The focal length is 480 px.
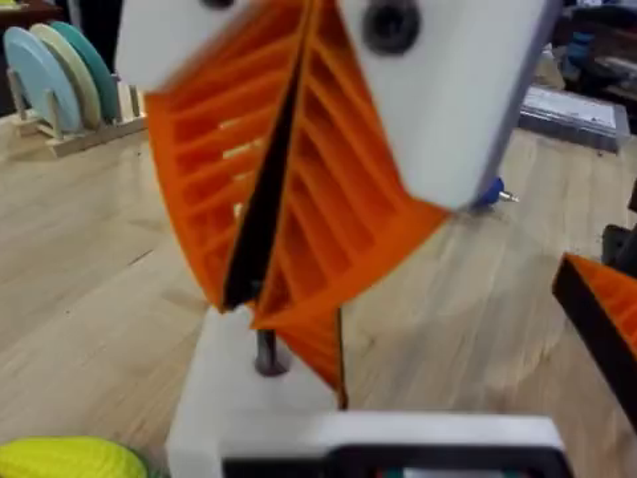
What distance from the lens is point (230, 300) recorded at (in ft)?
0.429

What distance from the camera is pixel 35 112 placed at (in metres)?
0.578

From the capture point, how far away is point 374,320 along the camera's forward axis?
1.292 feet

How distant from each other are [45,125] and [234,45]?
0.554m

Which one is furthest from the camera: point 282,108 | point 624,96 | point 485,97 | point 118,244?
point 624,96

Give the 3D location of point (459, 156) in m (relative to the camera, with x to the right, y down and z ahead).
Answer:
(0.029, -0.017, 0.098)

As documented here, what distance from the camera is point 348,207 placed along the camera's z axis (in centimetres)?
12.0

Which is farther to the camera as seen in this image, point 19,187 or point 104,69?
point 104,69

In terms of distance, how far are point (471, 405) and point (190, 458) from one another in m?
0.274

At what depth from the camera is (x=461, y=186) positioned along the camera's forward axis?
3.93 inches

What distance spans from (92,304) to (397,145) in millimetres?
339

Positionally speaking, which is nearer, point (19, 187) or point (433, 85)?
point (433, 85)

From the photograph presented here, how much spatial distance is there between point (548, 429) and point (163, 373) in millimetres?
282

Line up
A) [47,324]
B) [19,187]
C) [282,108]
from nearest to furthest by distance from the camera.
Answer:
[282,108]
[47,324]
[19,187]

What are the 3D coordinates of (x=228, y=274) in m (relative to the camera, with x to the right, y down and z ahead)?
(-0.025, 0.010, 0.136)

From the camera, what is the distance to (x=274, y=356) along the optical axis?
0.113 metres

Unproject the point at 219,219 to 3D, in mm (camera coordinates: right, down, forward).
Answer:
(-28, -5, 138)

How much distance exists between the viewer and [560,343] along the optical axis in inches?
15.66

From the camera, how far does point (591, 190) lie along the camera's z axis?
25.07 inches

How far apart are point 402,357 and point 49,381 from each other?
242 millimetres

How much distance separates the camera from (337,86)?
0.114 m

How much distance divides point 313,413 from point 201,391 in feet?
0.079

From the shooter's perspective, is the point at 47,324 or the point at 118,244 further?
the point at 118,244
